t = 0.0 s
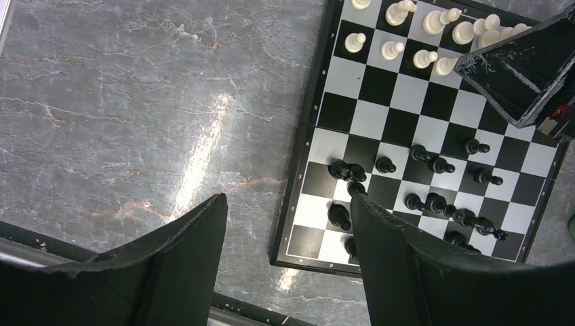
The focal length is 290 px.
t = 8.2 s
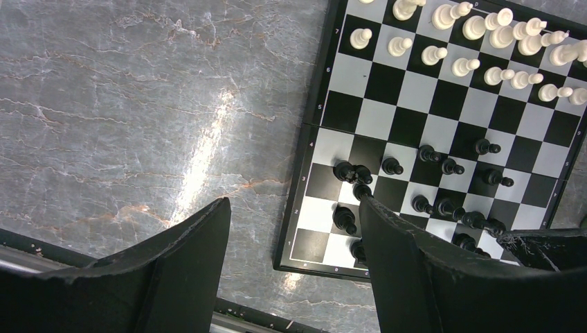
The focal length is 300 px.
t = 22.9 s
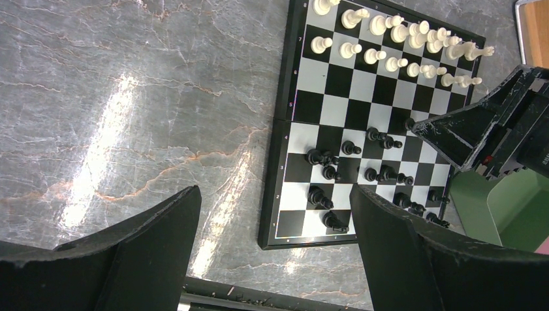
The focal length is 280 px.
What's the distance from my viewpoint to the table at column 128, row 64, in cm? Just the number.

24.1

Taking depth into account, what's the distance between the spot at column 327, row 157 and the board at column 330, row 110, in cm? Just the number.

5.2

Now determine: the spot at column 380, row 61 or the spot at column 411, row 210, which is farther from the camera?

spot at column 411, row 210

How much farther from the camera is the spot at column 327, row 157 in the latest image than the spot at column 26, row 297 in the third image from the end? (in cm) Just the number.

25.7

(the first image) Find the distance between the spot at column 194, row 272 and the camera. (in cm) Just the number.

9.7

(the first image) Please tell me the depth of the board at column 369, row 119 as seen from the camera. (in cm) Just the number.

27.3

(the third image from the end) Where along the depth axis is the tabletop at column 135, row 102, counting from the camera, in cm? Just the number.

26.3

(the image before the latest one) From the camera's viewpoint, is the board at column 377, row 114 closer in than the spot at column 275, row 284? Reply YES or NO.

YES

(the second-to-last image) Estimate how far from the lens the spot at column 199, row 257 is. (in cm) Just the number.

10.1

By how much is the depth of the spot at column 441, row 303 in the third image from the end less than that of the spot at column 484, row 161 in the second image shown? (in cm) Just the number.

22.7

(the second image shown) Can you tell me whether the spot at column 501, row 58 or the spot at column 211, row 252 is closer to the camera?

spot at column 211, row 252

